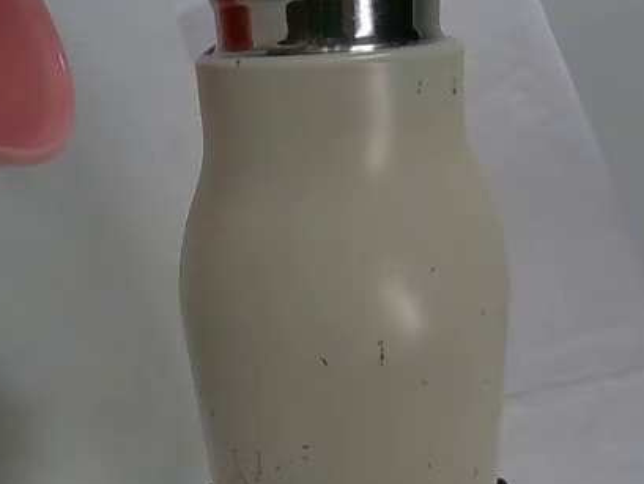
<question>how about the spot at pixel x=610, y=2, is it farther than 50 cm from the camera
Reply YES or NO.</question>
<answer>YES</answer>
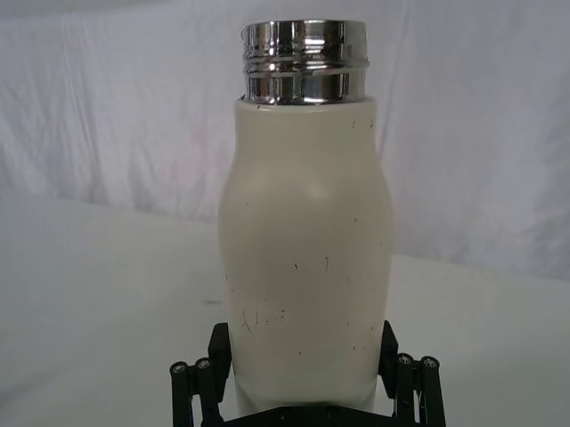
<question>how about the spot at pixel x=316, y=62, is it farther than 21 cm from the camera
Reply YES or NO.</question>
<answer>NO</answer>
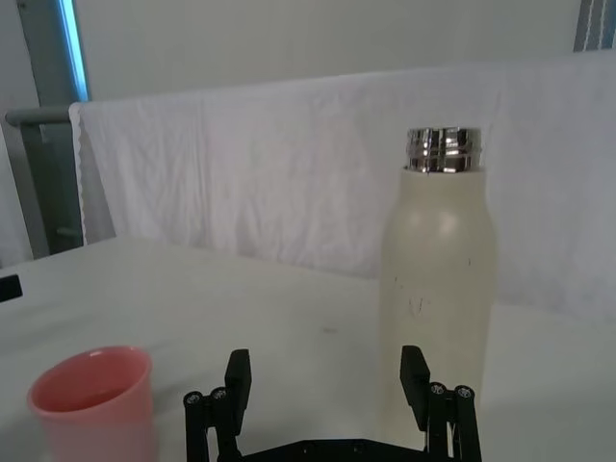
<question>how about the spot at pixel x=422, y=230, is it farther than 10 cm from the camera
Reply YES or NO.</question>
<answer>YES</answer>
